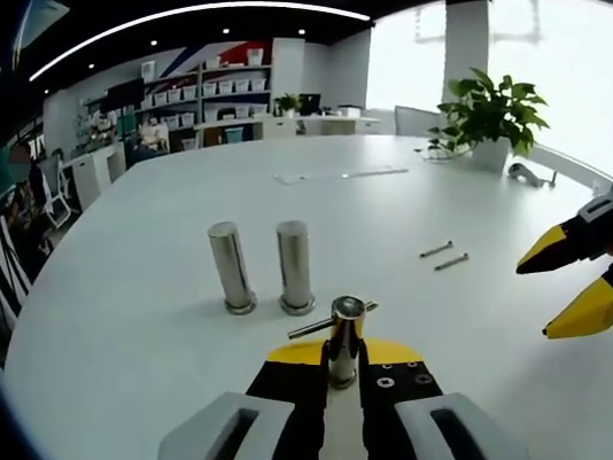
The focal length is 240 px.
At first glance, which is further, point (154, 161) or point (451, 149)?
point (154, 161)

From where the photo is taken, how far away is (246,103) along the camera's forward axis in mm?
4267

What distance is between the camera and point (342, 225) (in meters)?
0.283

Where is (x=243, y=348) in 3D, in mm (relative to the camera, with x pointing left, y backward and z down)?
(42, -139, 75)

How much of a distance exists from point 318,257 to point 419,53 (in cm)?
368.7

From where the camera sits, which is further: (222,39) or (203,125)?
(222,39)

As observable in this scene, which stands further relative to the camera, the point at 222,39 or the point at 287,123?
the point at 222,39

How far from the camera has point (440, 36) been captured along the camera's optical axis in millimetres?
2029

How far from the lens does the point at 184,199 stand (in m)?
0.373

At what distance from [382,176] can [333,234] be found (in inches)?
10.61

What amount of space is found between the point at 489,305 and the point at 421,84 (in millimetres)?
3488

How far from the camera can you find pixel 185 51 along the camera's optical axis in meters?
3.679

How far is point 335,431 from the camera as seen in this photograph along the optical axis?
9.0 centimetres

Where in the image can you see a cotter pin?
(325, 321)

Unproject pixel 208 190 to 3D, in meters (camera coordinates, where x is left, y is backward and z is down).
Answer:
(0.175, -0.401, -0.068)

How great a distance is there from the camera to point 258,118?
2.803 meters

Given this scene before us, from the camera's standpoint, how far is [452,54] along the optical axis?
188.1 centimetres

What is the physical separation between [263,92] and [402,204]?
486.5 cm
